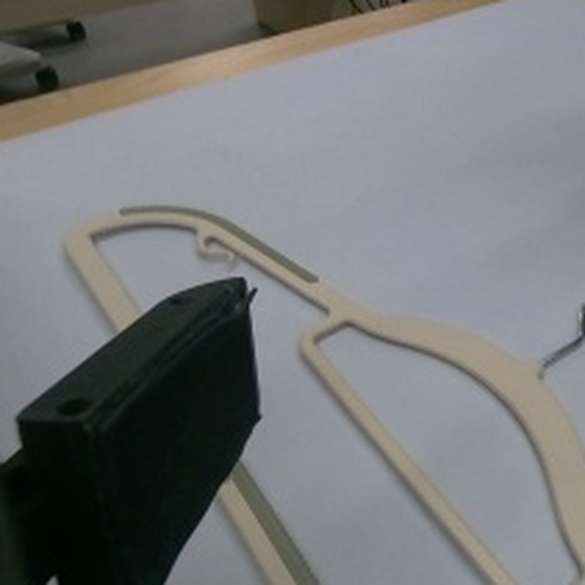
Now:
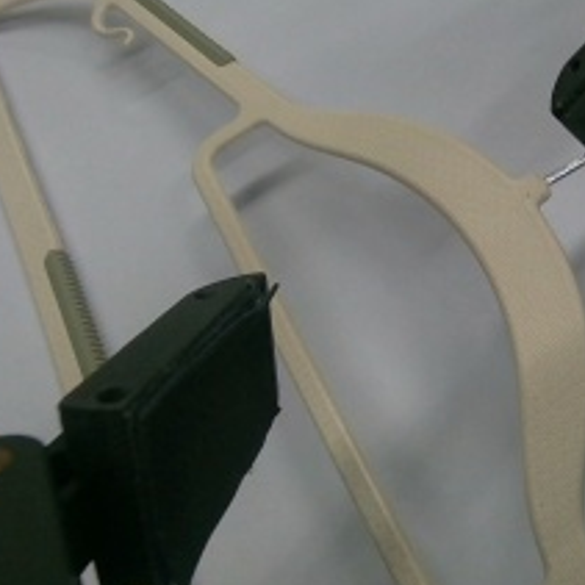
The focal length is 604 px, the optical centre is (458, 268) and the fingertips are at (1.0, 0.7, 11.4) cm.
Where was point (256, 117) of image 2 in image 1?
[342, 318]
